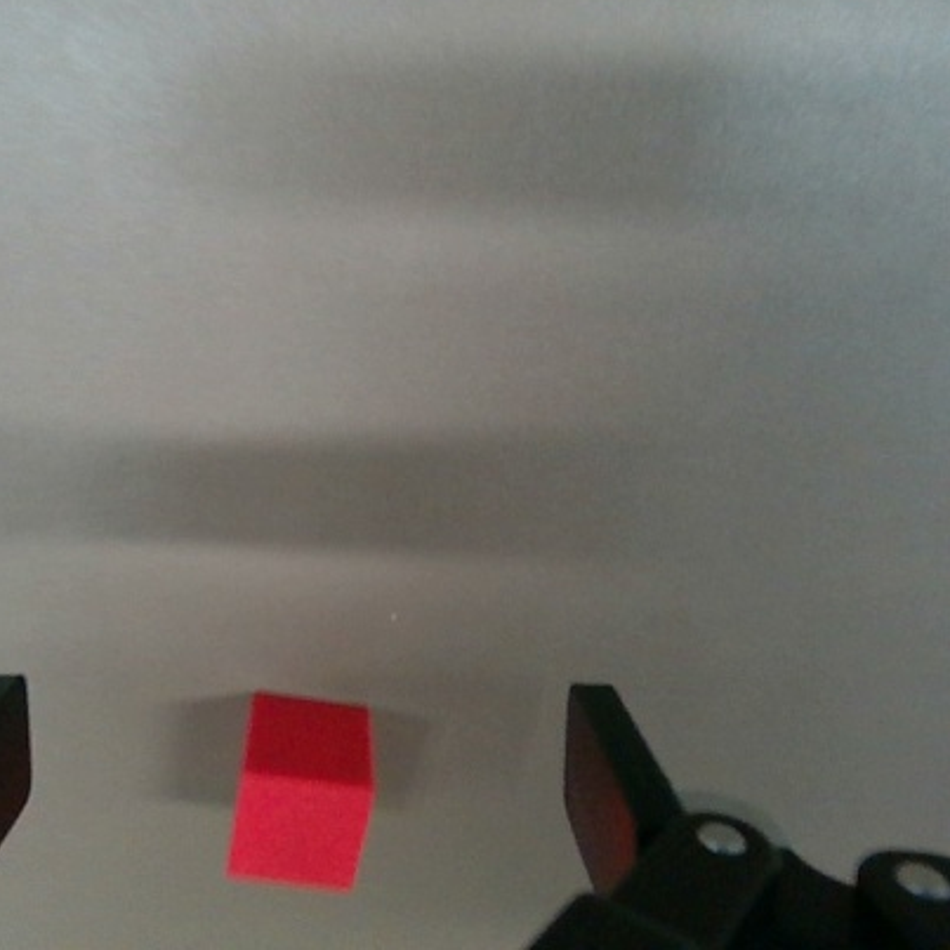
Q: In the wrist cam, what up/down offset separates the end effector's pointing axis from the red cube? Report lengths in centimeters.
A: 5.1 cm down.
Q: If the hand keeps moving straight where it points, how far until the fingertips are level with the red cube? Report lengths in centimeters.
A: 6.9 cm.
